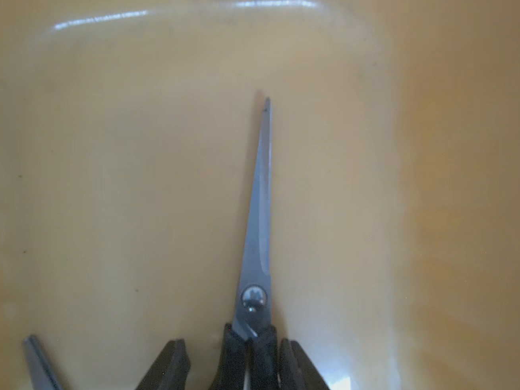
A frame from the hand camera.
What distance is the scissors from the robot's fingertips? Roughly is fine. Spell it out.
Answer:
sixteen millimetres
